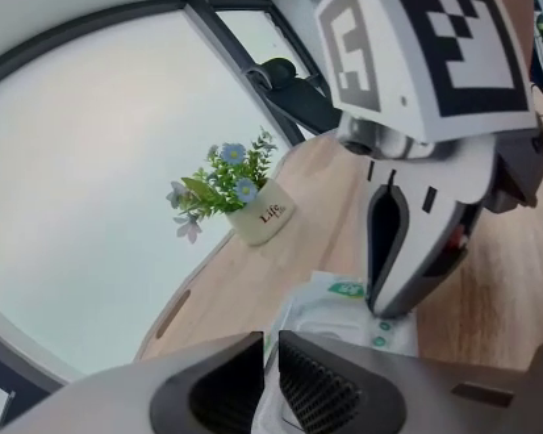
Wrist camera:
Query: For the log: distance between pixel (196, 193) and pixel (418, 176)?
(A) 0.23 meters
(B) 0.46 meters
(C) 0.16 meters
(D) 0.32 meters
Result: D
Query: Depth-wise, which is further back, pixel (246, 251) or pixel (271, 322)?
(A) pixel (271, 322)
(B) pixel (246, 251)
Result: B
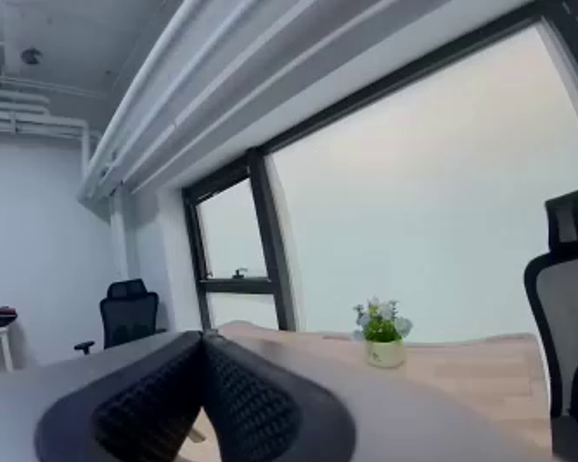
Query: For the log: distance between pixel (244, 102) and pixel (210, 263)?
(A) 1.42 meters
(B) 4.43 meters
(C) 2.51 meters
Result: A
Query: Depth-wise, which is further back, pixel (244, 102) or pixel (286, 182)?
(A) pixel (286, 182)
(B) pixel (244, 102)
Result: A
